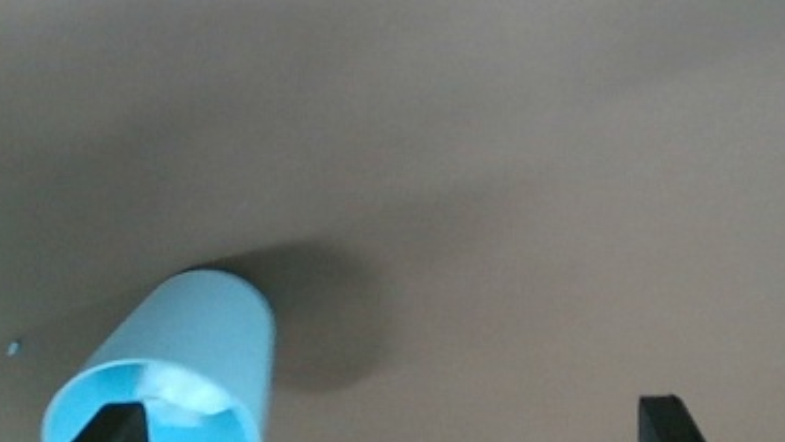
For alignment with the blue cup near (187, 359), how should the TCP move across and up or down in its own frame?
left 7.9 cm / down 4.1 cm

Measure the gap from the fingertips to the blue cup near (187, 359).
~14.8 cm

